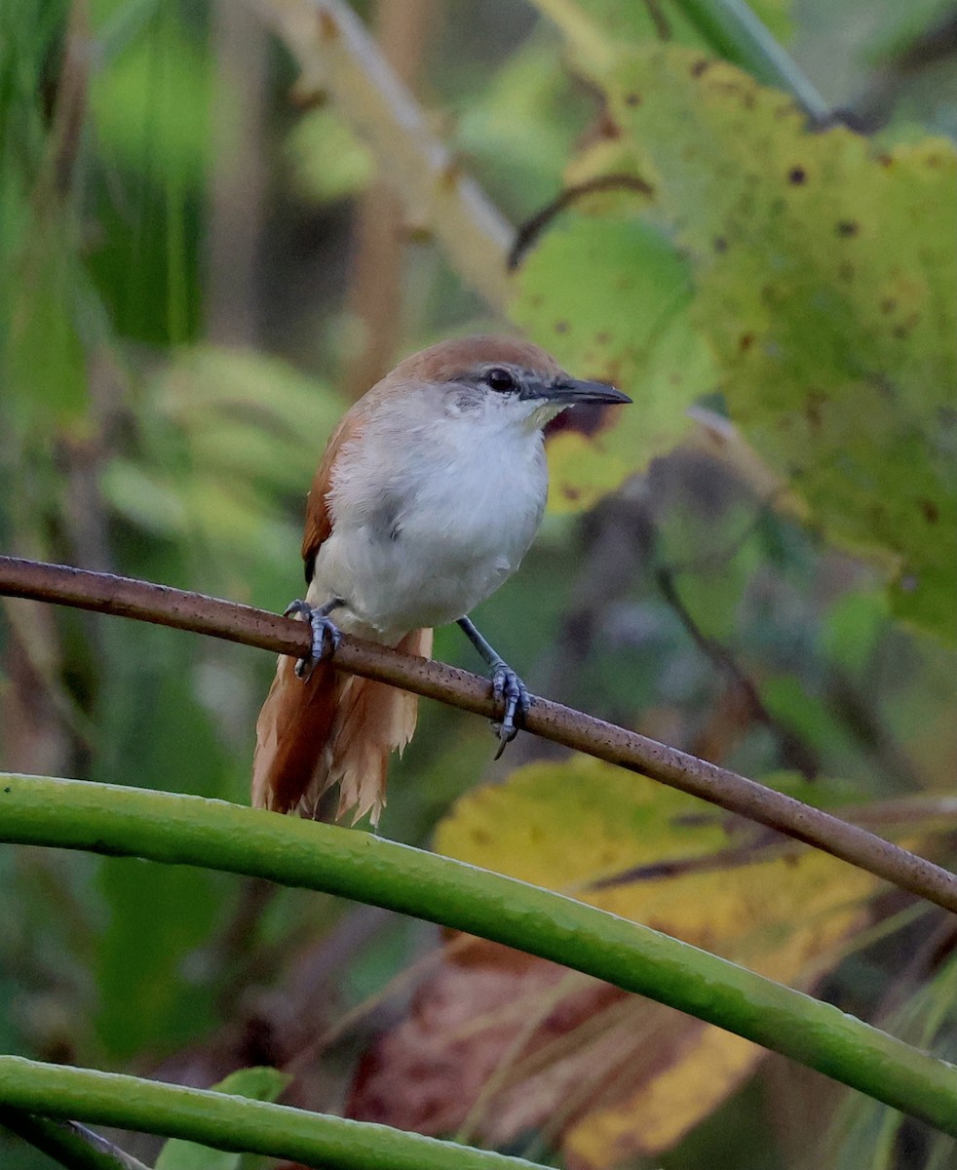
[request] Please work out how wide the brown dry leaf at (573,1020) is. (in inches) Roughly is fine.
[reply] Approximately 4 inches
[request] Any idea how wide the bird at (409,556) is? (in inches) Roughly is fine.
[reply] Approximately 2 inches
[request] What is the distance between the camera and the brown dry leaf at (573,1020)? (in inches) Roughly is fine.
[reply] Approximately 19 inches
